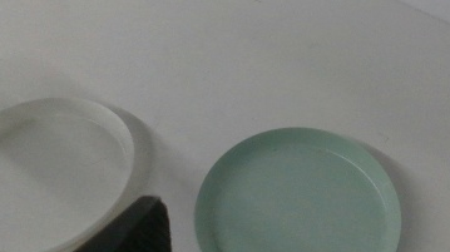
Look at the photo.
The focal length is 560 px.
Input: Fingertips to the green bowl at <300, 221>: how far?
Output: Around 39.8 centimetres
